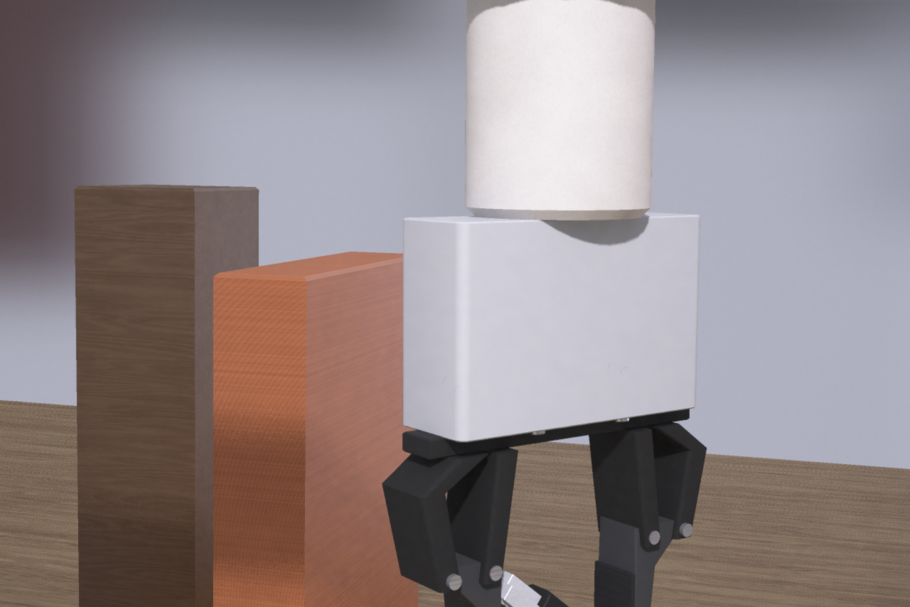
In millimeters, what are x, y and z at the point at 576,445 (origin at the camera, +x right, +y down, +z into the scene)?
(420, 492, 4613)

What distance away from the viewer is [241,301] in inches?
50.98

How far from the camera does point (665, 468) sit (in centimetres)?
44.7

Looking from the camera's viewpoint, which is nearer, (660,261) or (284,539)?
(660,261)

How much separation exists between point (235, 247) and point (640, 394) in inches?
59.07

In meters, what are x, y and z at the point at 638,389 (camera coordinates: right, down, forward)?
(0.057, 0.027, 0.416)

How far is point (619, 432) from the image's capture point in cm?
42.9

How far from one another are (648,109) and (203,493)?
4.925ft

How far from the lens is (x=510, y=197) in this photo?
38.7 centimetres

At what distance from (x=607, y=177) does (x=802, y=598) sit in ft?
9.21

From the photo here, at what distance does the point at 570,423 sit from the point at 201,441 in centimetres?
145.1

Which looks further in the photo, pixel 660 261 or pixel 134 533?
pixel 134 533

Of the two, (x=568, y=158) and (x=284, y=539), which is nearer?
(x=568, y=158)

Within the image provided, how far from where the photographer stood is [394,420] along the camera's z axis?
5.091 ft

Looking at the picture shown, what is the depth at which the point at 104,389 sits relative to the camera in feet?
5.92

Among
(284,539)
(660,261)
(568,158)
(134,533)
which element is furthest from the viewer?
(134,533)

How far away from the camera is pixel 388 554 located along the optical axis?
1.55 m

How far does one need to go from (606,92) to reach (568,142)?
1.8 cm

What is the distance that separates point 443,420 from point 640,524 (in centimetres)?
8.8

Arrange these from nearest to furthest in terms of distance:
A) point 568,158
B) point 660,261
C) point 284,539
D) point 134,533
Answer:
point 568,158 → point 660,261 → point 284,539 → point 134,533

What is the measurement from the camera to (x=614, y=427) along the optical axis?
1.391 feet

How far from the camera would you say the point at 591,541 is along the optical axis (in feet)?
11.25

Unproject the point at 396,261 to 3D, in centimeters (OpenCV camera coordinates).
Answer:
(-6.8, -4.8, 153.5)
